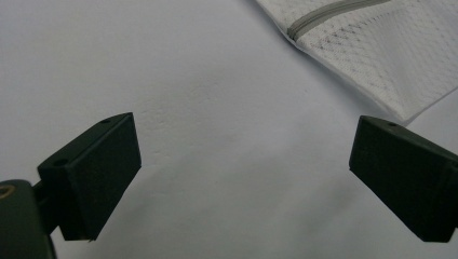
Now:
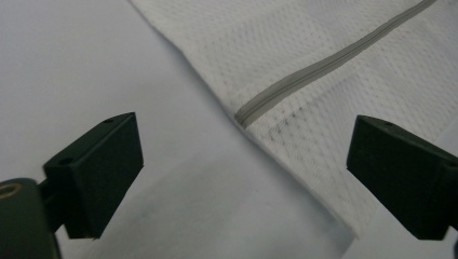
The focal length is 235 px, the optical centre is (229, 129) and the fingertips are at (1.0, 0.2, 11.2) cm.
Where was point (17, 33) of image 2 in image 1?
out of view
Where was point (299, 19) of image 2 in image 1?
out of view
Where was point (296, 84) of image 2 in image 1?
[345, 8]
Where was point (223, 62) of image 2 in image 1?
out of view
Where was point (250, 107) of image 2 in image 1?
[302, 21]
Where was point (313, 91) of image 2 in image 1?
[362, 13]
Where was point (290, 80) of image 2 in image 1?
[339, 4]
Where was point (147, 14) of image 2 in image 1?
out of view
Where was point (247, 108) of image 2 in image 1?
[300, 22]
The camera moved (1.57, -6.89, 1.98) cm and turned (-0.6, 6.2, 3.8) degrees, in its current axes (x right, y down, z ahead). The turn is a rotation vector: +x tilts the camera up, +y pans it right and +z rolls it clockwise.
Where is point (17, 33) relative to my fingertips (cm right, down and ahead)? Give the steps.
In image 1: out of view, so can't triangulate
Estimated depth ≈ 16.2 cm
Right of the camera = (x − centre x) × depth / focal length = (17 − 229) × 16.2 / 235 = -14.6 cm
Down from the camera = (y − centre y) × depth / focal length = (33 − 129) × 16.2 / 235 = -6.6 cm
Offset = (right, down, depth) − fingertips = (-14.6, -6.6, 16.2) − (1.0, 0.2, 11.2) = (-15.6, -6.8, 5.0) cm
If I closed now, would that point be between the fingertips? no
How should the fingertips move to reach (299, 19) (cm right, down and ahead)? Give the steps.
In image 1: out of view, so can't triangulate
Estimated depth ≈ 21.3 cm
Right of the camera = (x − centre x) × depth / focal length = (299 − 229) × 21.3 / 235 = 6.3 cm
Down from the camera = (y − centre y) × depth / focal length = (19 − 129) × 21.3 / 235 = -10.0 cm
Offset = (right, down, depth) − fingertips = (6.3, -10.0, 21.3) − (1.0, 0.2, 11.2) = (5.3, -10.2, 10.1) cm
If I closed now, would that point be between the fingertips? no
